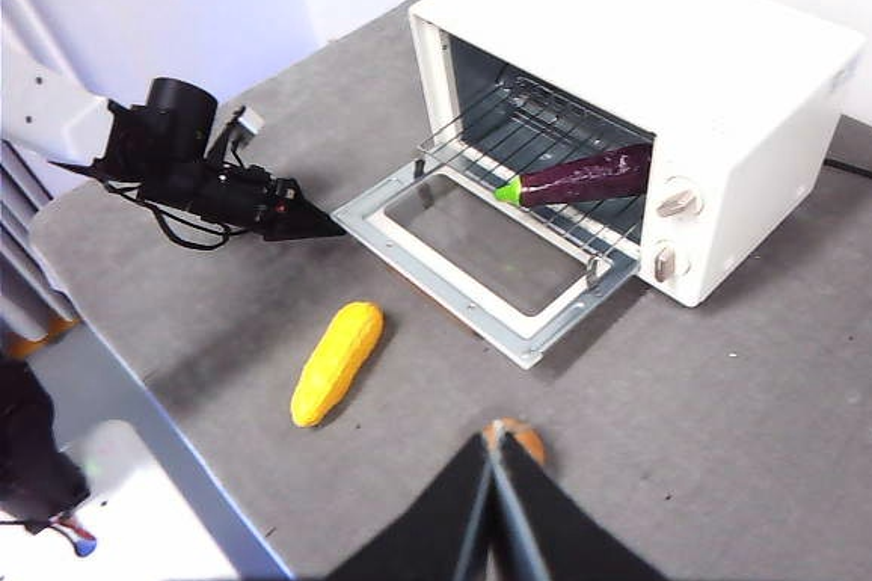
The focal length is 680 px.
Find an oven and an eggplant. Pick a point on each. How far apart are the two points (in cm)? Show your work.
Oven: at (664, 49), depth ~ 58.2 cm
Eggplant: at (581, 177), depth ~ 62.8 cm
Offset in the image plane ~ 11.8 cm
Depth offset = 62.8 - 58.2 = 4.6 cm
Distance = sqrt(offset in the image plane**2 + depth offset**2) = sqrt(11.8**2 + 4.6**2) = 12.7 cm
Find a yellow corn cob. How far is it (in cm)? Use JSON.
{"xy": [340, 359], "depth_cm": 62.2}
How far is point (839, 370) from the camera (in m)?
0.616
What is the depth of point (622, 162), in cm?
62.2
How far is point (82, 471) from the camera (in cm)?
60.1
